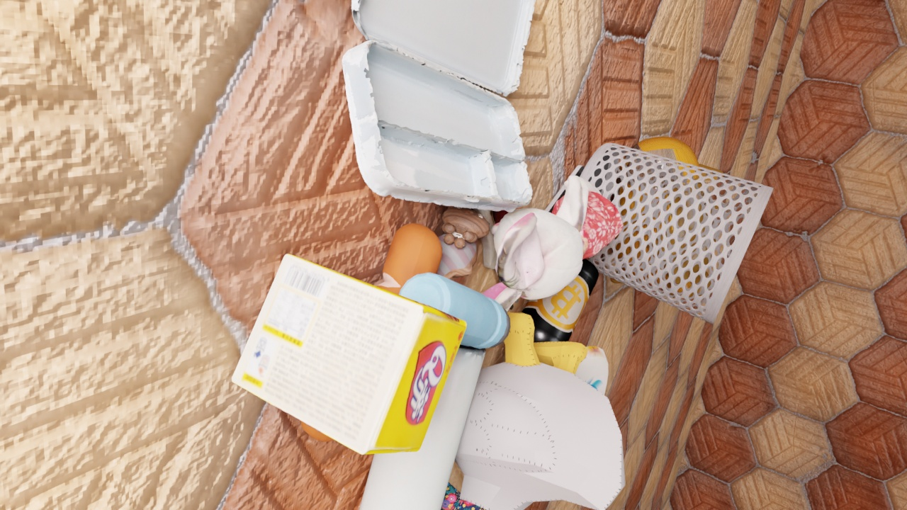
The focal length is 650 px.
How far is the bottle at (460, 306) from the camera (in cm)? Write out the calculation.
Edges: (419, 274), (501, 343)
Physical size ≈ 7.7 cm
Size in the image = √((501 - 419)² + (343 - 274)²) = 107 px
Distance = focal length · physical size / size in the image = 650 · 7.7 / 107 = 46.8 cm
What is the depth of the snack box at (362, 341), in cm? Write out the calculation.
Edges: (253, 325), (439, 397)
Physical size ≈ 11.7 cm
Size in the image = √((439 - 253)² + (397 - 325)²) = 199 px
Distance = focal length · physical size / size in the image = 650 · 11.7 / 199 = 38.2 cm
